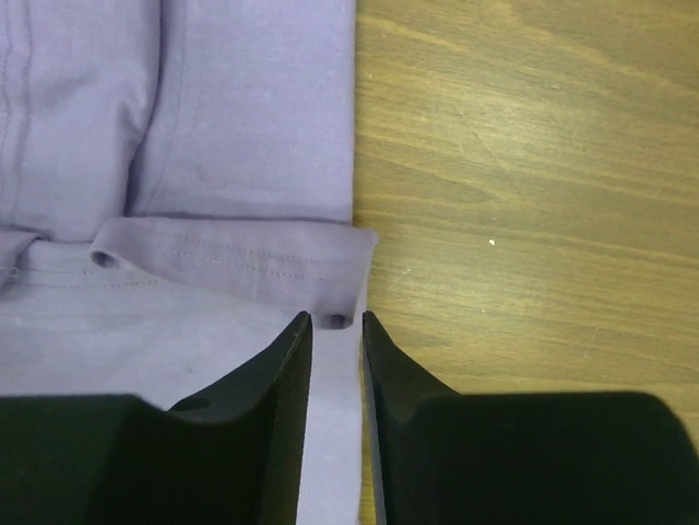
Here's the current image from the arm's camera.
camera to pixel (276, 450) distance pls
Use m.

0.090 m.

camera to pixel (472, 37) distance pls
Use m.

0.164 m.

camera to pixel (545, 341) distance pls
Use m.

0.211 m.

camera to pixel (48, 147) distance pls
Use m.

0.170 m.

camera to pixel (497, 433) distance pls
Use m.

0.032 m.

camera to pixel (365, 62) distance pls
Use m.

0.167 m.

